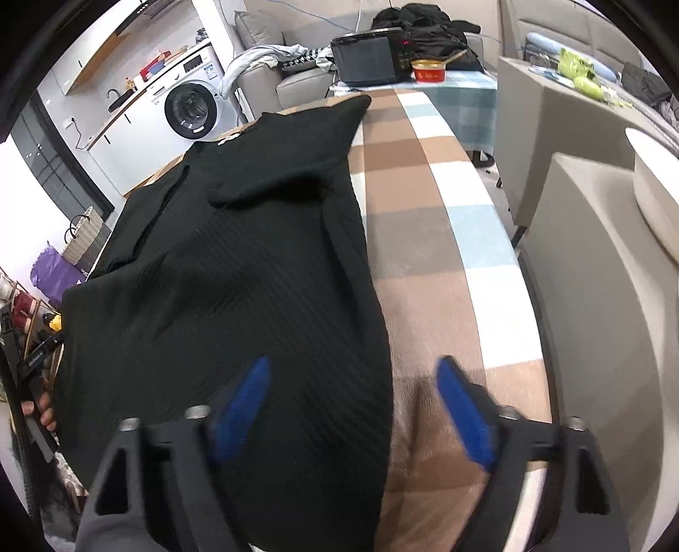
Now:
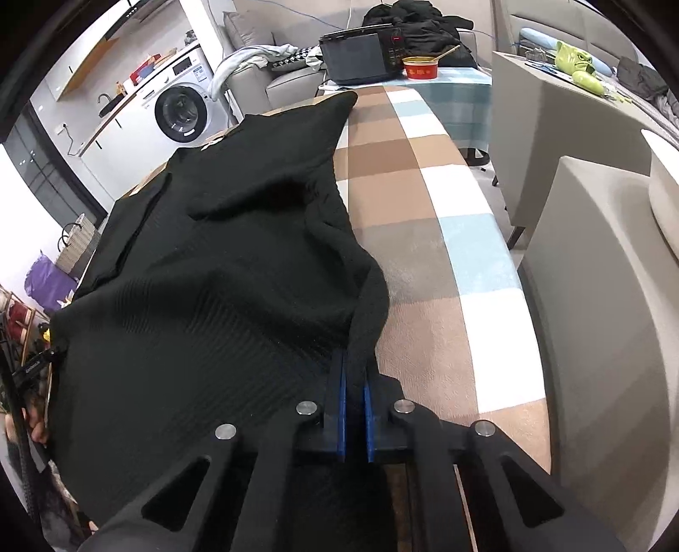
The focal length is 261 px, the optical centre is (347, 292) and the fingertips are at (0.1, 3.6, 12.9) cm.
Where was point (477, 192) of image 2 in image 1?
[480, 186]
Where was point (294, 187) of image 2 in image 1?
[312, 181]
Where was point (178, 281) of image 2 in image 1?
[195, 265]
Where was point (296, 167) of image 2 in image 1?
[314, 164]
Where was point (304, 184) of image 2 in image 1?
[321, 180]
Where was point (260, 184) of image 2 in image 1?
[279, 177]
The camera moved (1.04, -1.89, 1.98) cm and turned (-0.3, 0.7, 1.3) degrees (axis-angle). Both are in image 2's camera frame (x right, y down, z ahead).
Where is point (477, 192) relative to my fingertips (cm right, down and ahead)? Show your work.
Same point in image 1: (480, 186)
Lens distortion: too large to triangulate
Depth: about 17.6 cm
Right of the camera: about 10.2 cm
Down from the camera: about -7.8 cm
From the fingertips = (right, down, depth) - fingertips = (10.2, -7.8, 17.6) - (0.1, 3.6, 12.9) = (10.1, -11.4, 4.7) cm
Between the fingers? no
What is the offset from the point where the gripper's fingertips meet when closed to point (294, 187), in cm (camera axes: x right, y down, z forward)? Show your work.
Same point in image 1: (312, 181)
Lens distortion: too large to triangulate
Depth: about 20.9 cm
Right of the camera: about -4.6 cm
Down from the camera: about -9.0 cm
From the fingertips = (right, down, depth) - fingertips = (-4.6, -9.0, 20.9) - (0.1, 3.6, 12.9) = (-4.7, -12.6, 8.0) cm
Between the fingers? no
